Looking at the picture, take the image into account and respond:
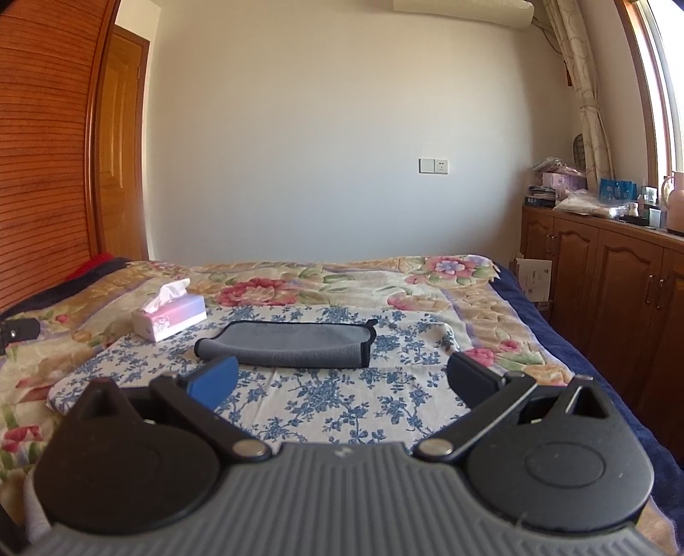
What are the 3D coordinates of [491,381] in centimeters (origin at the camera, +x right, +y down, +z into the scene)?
(4.8, 3.3, 9.2)

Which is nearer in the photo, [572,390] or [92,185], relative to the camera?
[572,390]

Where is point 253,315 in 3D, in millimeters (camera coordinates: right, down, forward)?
(-199, 78, 675)

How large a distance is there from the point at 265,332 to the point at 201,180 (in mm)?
1569

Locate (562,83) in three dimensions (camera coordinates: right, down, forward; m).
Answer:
(1.397, -1.259, 1.364)

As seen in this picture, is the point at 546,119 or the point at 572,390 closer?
the point at 572,390

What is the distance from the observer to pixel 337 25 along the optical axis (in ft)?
4.703

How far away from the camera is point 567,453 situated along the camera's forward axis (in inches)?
1.75

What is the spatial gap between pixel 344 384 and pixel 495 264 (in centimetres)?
80.6

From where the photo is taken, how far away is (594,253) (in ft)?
3.169

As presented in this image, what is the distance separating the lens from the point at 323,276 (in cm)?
102.0

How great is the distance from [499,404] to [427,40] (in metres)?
2.025

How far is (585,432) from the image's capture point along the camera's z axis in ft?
0.161

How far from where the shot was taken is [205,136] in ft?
5.492

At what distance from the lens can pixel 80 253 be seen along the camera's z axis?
0.840 meters

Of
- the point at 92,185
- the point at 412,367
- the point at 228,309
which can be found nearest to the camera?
the point at 412,367

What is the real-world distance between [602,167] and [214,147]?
7.137ft

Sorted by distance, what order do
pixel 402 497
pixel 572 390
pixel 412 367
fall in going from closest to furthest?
pixel 402 497
pixel 572 390
pixel 412 367

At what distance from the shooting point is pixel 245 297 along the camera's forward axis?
85.1 cm

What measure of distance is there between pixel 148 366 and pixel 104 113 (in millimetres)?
1771

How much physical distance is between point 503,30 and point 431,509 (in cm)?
228.0

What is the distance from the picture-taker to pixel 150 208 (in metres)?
1.832

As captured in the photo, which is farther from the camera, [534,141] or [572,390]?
[534,141]
